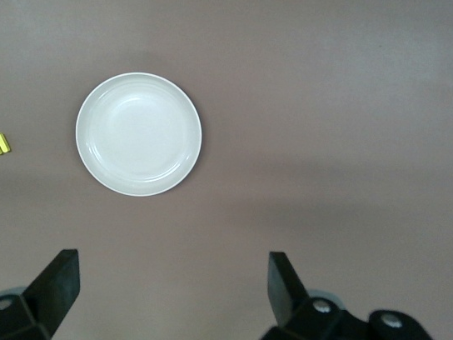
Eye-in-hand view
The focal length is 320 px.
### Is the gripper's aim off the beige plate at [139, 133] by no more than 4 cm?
No

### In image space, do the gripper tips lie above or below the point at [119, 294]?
Above

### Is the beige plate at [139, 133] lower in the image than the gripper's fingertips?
No

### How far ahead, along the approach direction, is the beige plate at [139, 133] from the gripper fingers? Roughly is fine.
0.37 m

